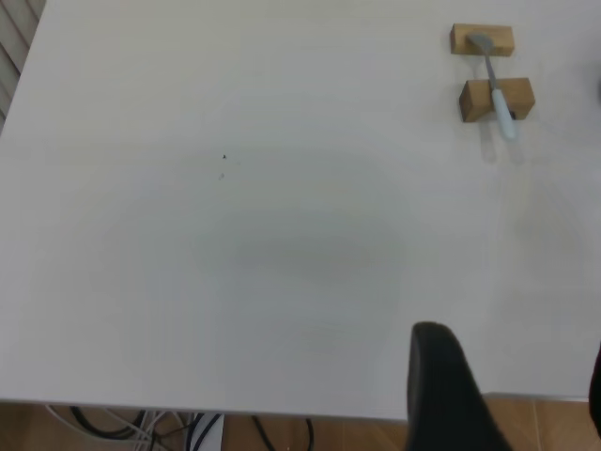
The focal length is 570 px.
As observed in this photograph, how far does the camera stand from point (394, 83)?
0.600m

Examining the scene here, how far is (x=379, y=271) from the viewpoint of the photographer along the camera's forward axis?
1.666 feet

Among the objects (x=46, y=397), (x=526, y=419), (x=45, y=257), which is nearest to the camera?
(x=46, y=397)

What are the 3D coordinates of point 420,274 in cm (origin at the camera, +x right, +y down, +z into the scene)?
(10.0, 3.7, 50.6)

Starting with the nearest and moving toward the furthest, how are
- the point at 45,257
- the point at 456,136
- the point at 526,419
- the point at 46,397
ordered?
the point at 46,397 → the point at 45,257 → the point at 456,136 → the point at 526,419

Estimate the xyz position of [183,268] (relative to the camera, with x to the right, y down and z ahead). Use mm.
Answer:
(-109, 32, 507)

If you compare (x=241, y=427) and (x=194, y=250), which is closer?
(x=194, y=250)

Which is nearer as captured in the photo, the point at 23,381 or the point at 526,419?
the point at 23,381

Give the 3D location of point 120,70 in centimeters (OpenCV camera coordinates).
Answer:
(-19.4, -16.8, 60.4)

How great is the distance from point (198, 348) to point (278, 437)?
2.939 feet

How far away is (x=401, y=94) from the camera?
59.4 cm

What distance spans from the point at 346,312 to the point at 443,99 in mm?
252

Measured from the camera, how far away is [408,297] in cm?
49.7

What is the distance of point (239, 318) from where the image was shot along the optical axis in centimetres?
48.8

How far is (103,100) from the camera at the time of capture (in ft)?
1.926

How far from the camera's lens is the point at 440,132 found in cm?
57.3

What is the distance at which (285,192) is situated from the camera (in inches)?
21.35

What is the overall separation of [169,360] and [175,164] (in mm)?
189

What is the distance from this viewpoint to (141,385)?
0.463 m

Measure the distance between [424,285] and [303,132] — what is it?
7.60 inches

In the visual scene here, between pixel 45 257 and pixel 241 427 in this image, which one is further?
pixel 241 427

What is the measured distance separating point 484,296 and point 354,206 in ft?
0.458

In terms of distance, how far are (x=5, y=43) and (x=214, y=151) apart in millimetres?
333
